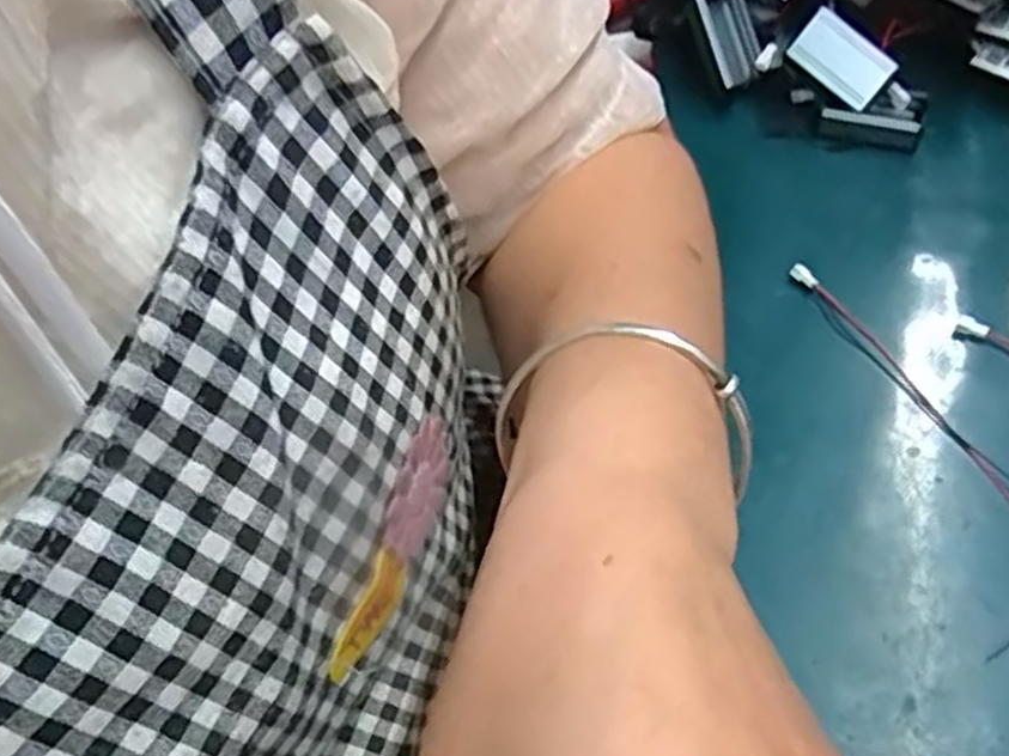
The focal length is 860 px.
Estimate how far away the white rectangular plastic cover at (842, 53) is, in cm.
43.1
